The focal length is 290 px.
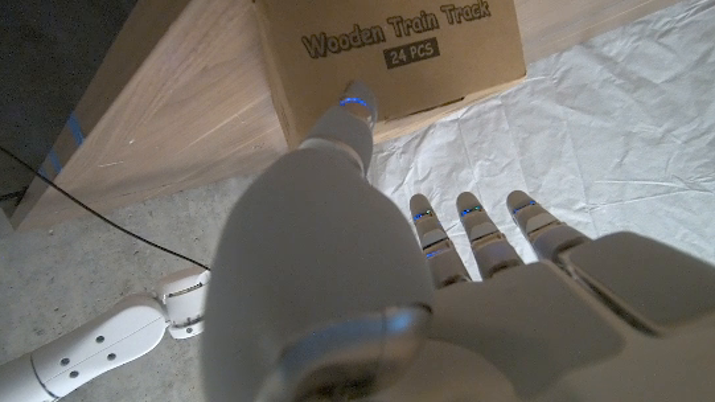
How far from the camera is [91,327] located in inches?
15.63

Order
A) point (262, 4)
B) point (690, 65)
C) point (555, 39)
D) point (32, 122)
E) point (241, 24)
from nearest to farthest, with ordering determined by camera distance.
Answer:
1. point (262, 4)
2. point (241, 24)
3. point (555, 39)
4. point (690, 65)
5. point (32, 122)

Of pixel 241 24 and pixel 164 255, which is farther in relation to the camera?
pixel 164 255

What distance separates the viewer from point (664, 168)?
1.817ft

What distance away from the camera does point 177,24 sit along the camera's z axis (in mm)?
149

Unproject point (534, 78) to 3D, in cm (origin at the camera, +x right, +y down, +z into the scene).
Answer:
(41.5, -26.2, 66.0)

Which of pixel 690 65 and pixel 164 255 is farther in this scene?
pixel 164 255

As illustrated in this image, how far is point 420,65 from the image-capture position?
155mm

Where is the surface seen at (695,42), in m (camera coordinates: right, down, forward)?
(0.619, -0.266, 0.495)

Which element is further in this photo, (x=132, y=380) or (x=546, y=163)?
(x=132, y=380)

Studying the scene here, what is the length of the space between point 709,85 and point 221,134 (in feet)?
2.720

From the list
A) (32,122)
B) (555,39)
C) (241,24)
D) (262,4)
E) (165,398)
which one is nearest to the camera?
(262,4)

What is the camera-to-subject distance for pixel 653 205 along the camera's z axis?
0.576m

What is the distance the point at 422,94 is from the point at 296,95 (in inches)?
2.56

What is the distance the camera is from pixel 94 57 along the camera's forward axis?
2.760 ft

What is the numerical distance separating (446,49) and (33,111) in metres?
1.002

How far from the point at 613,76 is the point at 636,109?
77 millimetres

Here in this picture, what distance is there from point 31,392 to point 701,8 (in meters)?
1.131

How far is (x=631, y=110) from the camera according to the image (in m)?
0.568

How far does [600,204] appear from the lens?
0.633m

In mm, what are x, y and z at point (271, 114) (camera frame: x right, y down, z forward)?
(-102, -95, 365)

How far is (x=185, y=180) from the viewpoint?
0.717 m

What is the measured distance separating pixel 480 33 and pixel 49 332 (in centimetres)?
97.6
